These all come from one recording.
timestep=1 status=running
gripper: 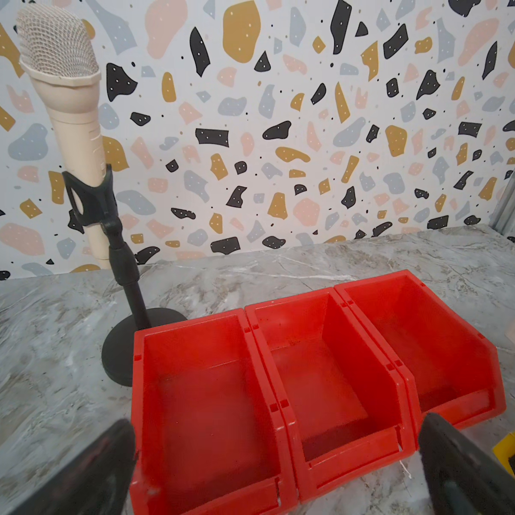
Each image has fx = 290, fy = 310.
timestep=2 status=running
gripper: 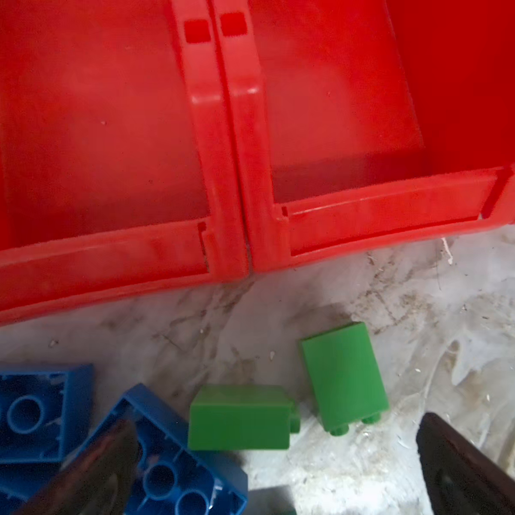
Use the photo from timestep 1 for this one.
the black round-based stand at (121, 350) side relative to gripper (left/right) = Left.
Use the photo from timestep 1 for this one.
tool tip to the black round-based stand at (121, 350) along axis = 22.7 cm.
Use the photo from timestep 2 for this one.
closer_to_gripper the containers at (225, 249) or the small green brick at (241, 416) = The small green brick.
